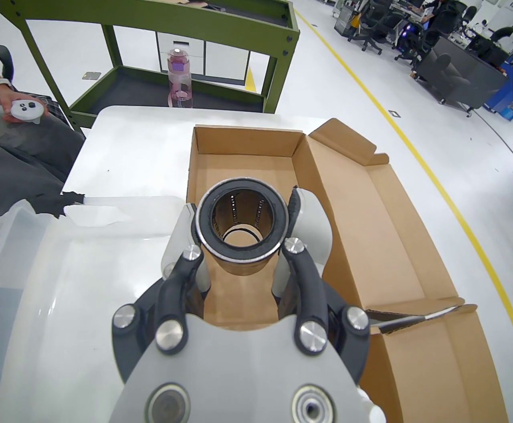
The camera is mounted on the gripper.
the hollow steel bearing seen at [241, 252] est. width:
5 cm
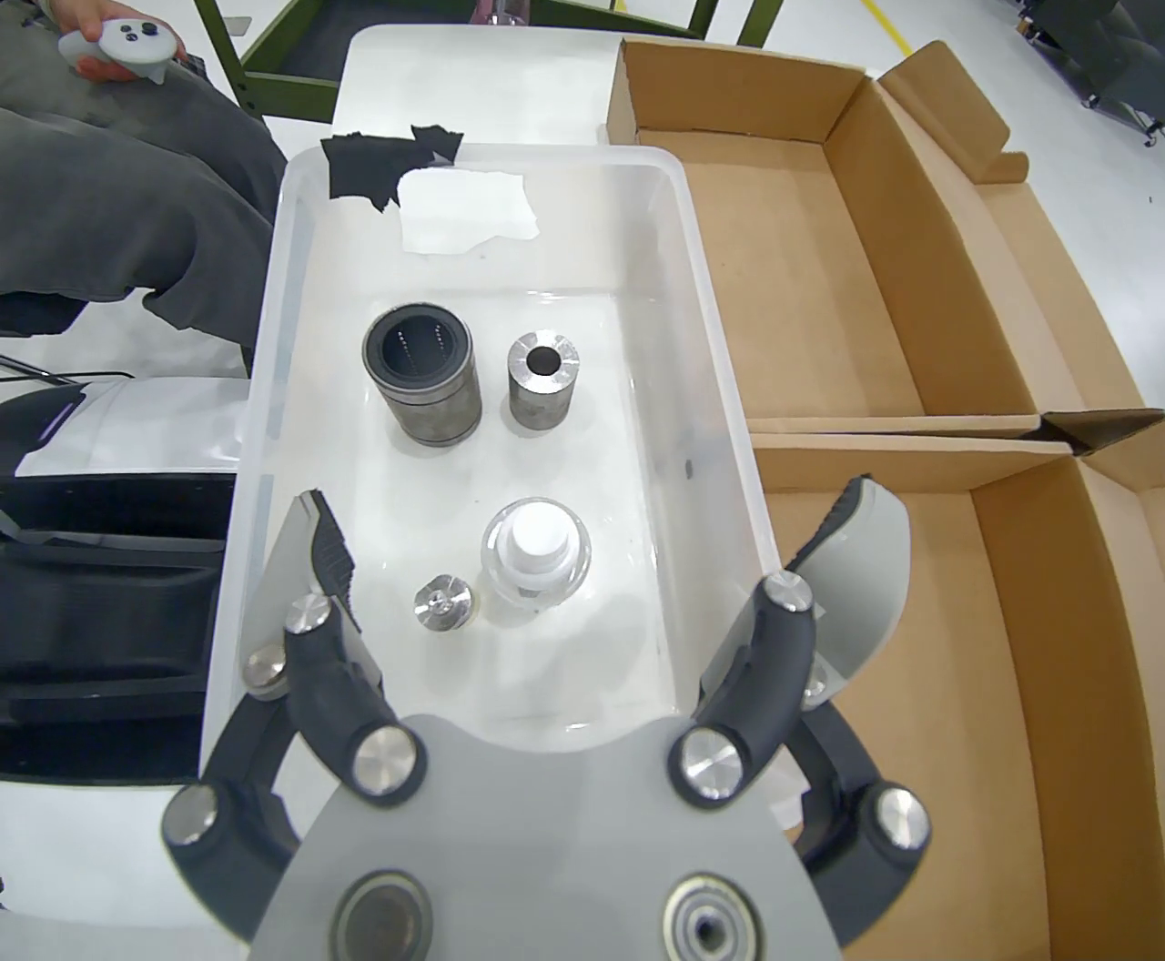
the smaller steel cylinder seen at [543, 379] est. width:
4 cm
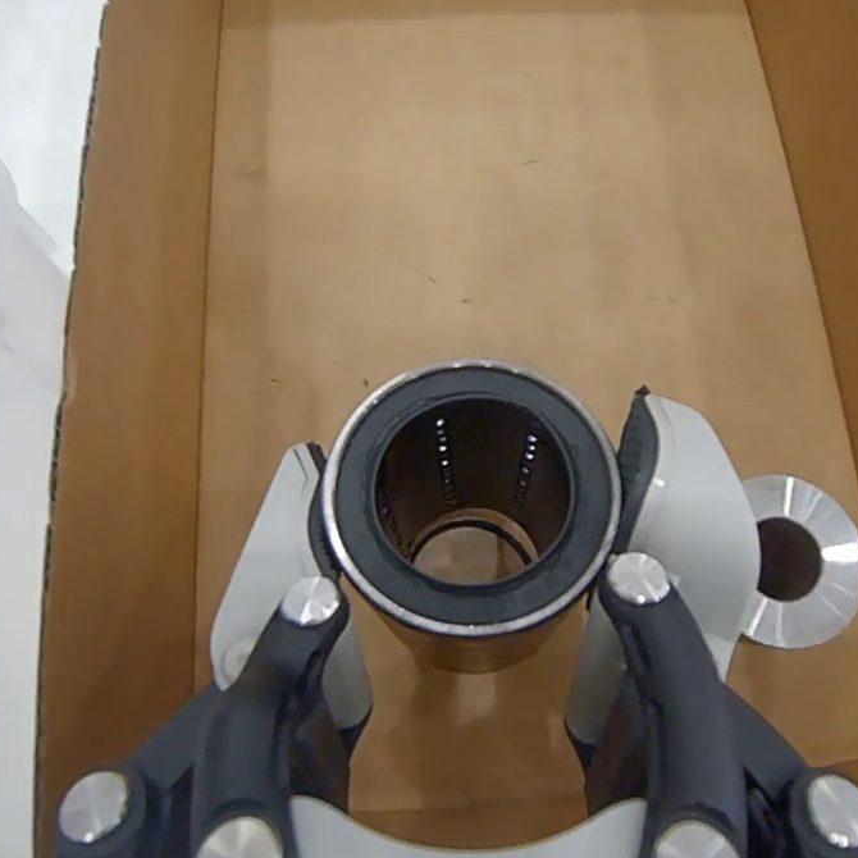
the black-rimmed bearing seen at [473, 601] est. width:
5 cm
